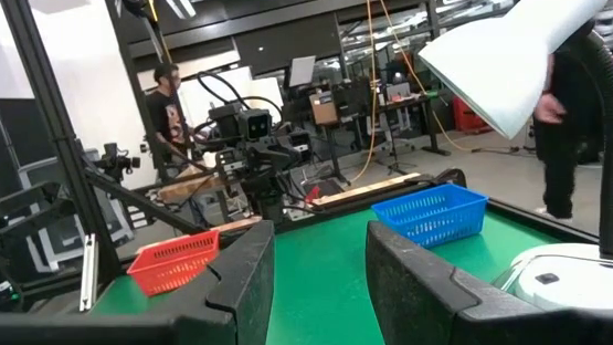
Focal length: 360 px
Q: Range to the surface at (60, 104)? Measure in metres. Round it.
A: roughly 0.67 metres
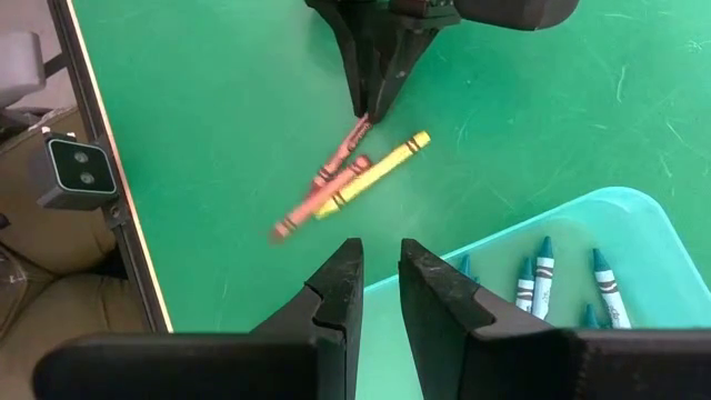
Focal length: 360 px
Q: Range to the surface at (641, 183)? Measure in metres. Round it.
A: roughly 0.21 metres
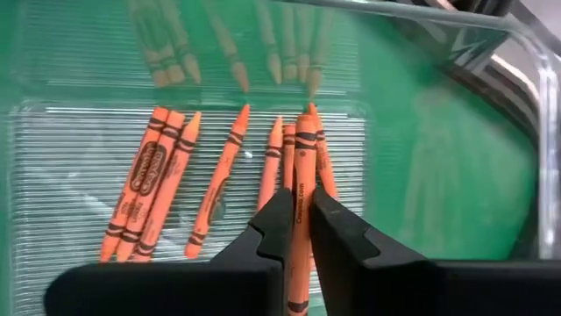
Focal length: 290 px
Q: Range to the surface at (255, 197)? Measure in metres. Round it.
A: roughly 0.18 metres
